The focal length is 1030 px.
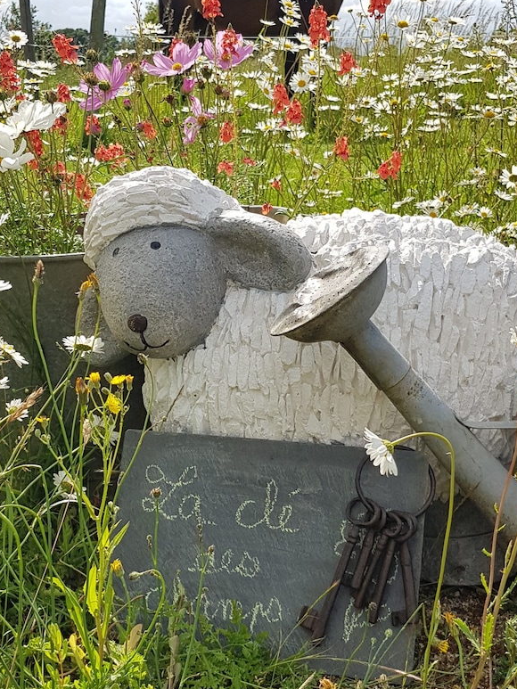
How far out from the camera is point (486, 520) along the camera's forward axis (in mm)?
2317

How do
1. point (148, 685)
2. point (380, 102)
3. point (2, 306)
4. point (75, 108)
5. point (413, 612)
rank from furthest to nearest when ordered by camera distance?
point (380, 102), point (75, 108), point (2, 306), point (413, 612), point (148, 685)

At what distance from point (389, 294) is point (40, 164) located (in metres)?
1.33

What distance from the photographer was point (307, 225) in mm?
2557

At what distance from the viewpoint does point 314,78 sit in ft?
16.4

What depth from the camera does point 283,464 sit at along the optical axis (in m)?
2.33

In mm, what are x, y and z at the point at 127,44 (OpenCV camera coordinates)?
(-961, -2212, 7681)

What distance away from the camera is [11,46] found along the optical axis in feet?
12.8

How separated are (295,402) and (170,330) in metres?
0.32

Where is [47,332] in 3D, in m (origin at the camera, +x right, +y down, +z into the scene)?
(-0.54, -0.03, 2.64)

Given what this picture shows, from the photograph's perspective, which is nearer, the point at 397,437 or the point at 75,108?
the point at 397,437

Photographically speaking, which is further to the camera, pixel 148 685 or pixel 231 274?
pixel 231 274

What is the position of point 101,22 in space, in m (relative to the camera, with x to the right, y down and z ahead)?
(-1.30, -2.66, 8.63)

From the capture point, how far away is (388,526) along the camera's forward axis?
2.20 metres

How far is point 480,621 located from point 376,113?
133 inches

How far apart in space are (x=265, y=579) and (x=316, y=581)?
0.37ft

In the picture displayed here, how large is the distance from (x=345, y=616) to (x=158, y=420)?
2.14ft

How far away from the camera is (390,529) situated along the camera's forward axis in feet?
7.16

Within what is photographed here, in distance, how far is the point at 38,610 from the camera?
211 centimetres

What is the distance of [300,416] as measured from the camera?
2334 millimetres

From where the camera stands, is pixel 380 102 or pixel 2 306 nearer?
pixel 2 306

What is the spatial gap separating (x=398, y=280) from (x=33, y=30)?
7.87 m

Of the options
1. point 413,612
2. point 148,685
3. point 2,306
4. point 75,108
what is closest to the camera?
point 148,685
